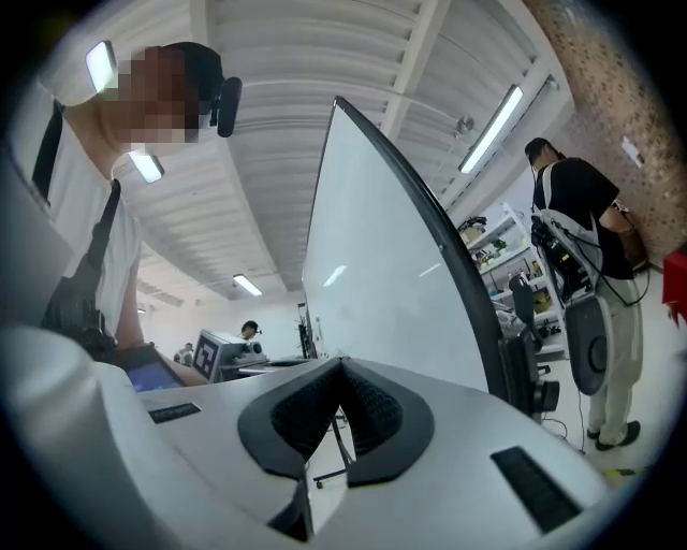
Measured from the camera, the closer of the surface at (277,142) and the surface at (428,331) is the surface at (428,331).
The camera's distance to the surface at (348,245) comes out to 0.41 m.
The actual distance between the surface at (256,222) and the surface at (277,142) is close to 1.09 m.
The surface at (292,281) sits 4.54 m from the camera.
